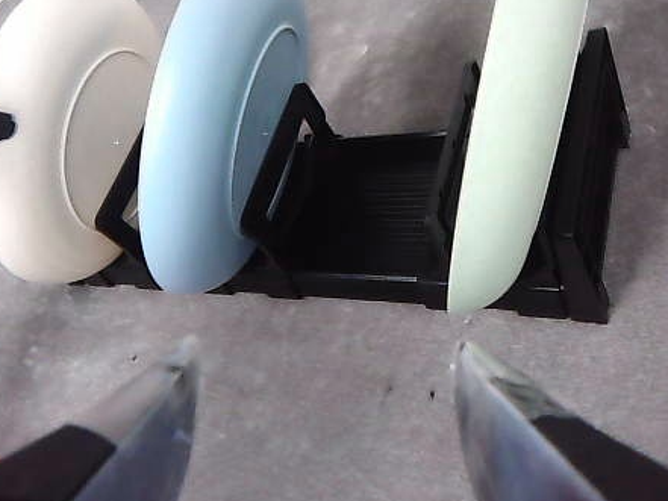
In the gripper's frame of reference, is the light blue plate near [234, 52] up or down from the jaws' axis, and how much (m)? up by 0.037
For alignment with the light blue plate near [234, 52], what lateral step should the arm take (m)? left by 0.042
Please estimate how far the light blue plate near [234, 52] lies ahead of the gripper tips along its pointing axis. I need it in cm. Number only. 19.9
